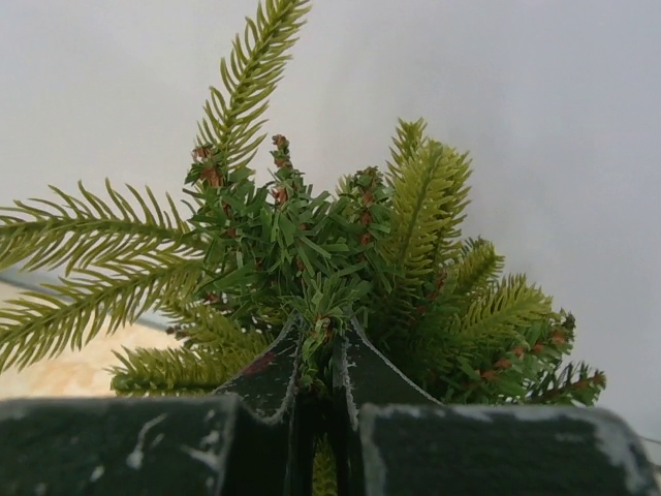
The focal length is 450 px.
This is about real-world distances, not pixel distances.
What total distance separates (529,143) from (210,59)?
0.614ft

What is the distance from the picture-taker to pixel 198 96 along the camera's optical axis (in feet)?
0.952

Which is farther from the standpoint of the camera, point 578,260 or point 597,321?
point 597,321

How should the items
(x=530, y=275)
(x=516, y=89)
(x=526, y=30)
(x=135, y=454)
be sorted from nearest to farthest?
(x=135, y=454)
(x=526, y=30)
(x=516, y=89)
(x=530, y=275)

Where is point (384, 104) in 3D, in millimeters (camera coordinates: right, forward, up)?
(30, 247, 79)

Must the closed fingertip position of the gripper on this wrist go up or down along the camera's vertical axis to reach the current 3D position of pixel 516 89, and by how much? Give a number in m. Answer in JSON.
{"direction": "up", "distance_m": 0.099}

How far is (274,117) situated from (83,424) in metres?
0.267

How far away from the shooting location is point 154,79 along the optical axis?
29.0 cm

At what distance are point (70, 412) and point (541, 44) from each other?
22.3cm

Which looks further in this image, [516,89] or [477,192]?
[477,192]

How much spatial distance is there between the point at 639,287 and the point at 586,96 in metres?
0.153

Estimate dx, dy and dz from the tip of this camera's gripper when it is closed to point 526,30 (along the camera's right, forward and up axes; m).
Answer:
(0.087, 0.044, 0.117)

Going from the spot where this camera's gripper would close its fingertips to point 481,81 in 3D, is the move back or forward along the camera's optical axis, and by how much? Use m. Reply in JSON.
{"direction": "forward", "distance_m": 0.069}

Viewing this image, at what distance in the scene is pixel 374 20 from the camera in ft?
0.697

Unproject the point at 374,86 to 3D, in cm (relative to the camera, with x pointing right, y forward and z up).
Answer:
(2.4, 24.0, 8.7)

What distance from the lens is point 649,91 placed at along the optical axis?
195mm

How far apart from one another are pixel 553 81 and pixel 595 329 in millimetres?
216

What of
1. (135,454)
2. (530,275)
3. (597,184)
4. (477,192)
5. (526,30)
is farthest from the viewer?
(530,275)

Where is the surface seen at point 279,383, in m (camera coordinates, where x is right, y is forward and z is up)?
(-0.009, 0.082, -0.025)

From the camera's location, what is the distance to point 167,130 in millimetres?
326

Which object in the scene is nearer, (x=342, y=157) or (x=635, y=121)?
(x=635, y=121)

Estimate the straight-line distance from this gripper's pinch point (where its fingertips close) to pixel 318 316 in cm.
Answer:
2.4

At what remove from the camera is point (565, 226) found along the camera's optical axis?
0.271 m

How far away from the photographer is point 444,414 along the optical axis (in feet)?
0.110

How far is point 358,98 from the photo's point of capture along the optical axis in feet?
0.819

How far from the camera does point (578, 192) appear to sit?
24.8cm

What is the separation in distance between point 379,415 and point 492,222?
276 mm
